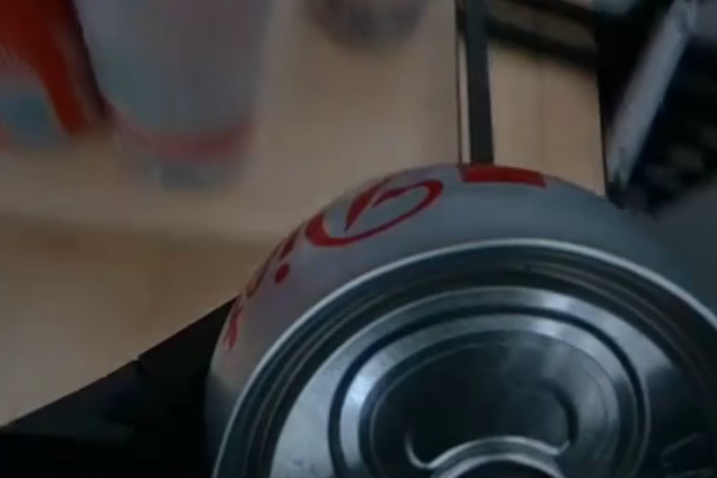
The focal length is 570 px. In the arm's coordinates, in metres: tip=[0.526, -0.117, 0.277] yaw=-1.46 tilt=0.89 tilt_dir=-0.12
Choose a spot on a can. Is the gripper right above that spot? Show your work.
Can: pixel (499, 358)
Going straight down, the gripper lands at: (441, 320)
Gap right in the image ≈ -0.008 m, ignoring height (the point only appears right of the landing spot because of the viewpoint)
Gap up in the image ≈ -0.018 m
Image right, in the arm's axes = (cos(yaw), sin(yaw)) = (cos(-1.46), sin(-1.46)) = (0.111, -0.994)
Image up, in the arm's axes = (-sin(yaw), cos(yaw)) = (0.994, 0.111)
Move = gap right · image right + gap up · image up = -0.008 · (0.111, -0.994) + (-0.018) · (0.994, 0.111) = (-0.019, 0.006) m
Target = tip + move = (0.526, -0.117) + (-0.019, 0.006) = (0.507, -0.111) m
Length of the move = √((-0.019)² + 0.006²) = 0.01992 m
Lined up (within 0.02 m)? 0.01992 < 0.02, so yes
